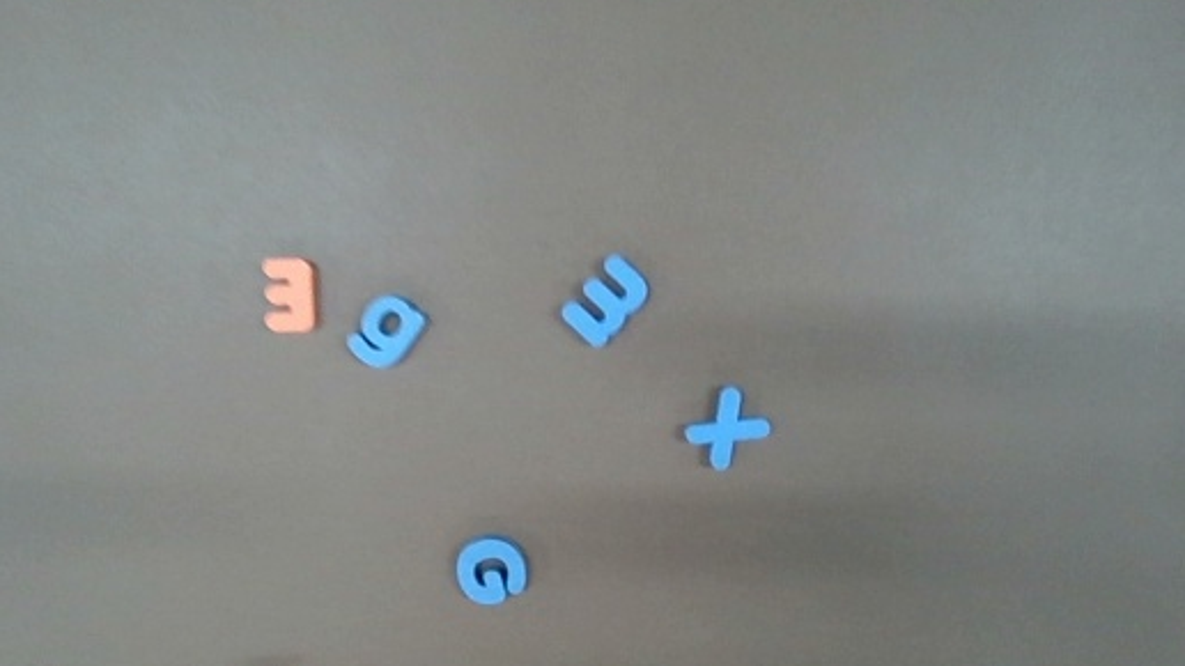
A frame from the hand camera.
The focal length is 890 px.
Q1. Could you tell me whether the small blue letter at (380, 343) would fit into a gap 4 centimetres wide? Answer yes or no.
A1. yes

